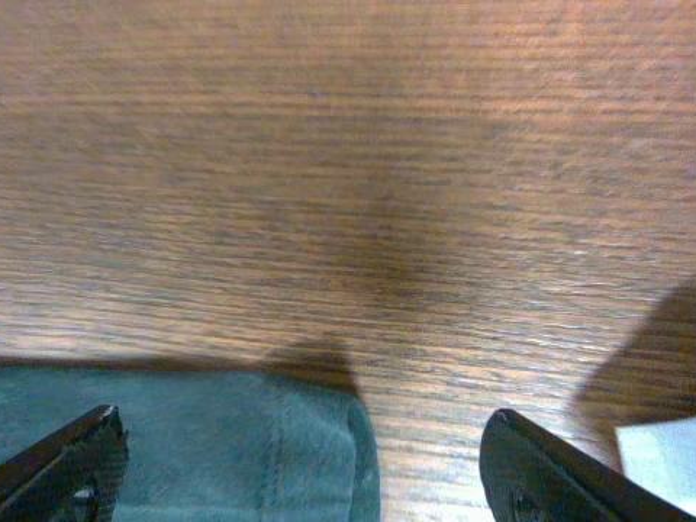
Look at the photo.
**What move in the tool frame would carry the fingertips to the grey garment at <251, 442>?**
1.4 centimeters to the left, 2.8 centimeters down, 2.4 centimeters forward.

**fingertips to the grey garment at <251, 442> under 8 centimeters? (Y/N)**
Y.

